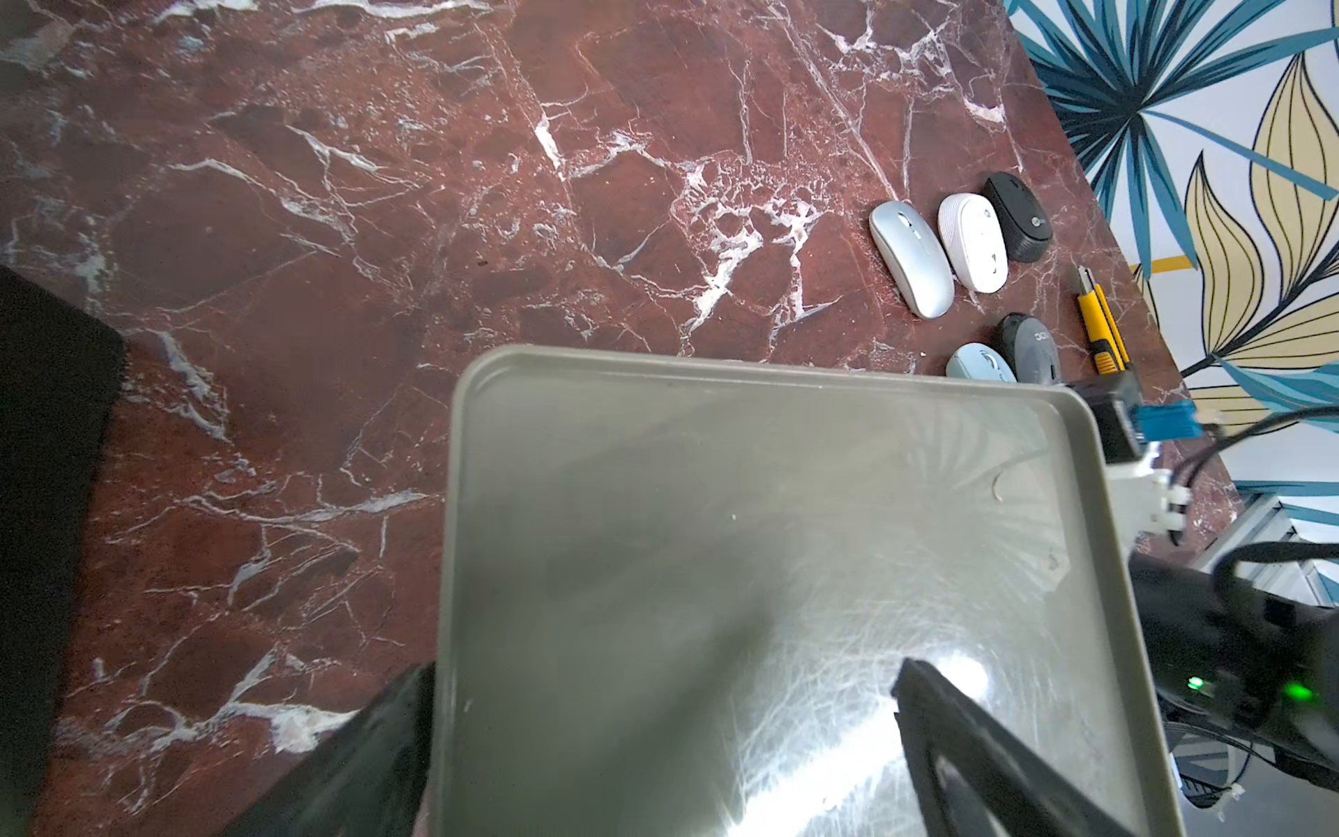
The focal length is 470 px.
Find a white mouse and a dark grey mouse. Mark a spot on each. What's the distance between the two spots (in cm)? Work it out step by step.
White mouse: at (969, 224), depth ~ 45.3 cm
Dark grey mouse: at (1025, 341), depth ~ 44.1 cm
Difference across the image ~ 11.6 cm
Depth difference = 45.3 - 44.1 = 1.2 cm
Straight-line distance = sqrt(difference across the image**2 + depth difference**2) = sqrt(11.6**2 + 1.2**2) = 11.7 cm
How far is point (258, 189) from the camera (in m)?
0.292
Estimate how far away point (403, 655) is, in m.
0.267
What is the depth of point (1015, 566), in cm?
15.2
